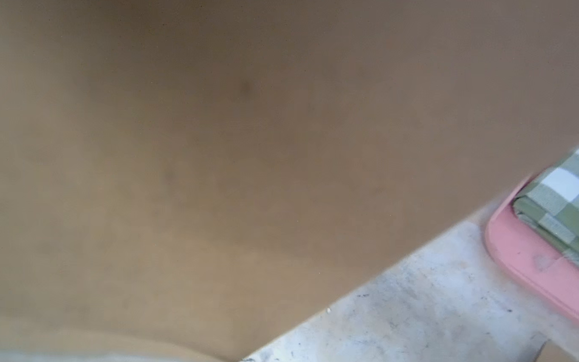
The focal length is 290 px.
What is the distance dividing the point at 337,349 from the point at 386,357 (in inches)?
1.39

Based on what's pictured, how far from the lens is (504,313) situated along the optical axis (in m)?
0.22

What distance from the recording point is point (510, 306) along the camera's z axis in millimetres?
225

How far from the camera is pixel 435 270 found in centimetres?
24.1

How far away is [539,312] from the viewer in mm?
222

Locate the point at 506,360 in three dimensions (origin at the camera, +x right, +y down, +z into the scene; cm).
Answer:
(15.2, 11.8, 20.6)

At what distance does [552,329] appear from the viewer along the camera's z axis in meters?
0.22

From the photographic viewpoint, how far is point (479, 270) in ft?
0.79

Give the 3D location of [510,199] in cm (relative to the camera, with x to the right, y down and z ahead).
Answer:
(18.7, 1.6, 26.4)

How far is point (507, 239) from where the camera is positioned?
0.822 ft

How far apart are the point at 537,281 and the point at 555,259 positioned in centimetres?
2.4

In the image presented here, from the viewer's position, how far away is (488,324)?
0.717 feet

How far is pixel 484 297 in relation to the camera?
229 mm

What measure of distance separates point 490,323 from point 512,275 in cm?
3.9

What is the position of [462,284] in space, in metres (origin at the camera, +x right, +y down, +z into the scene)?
(0.135, 0.078, 0.234)
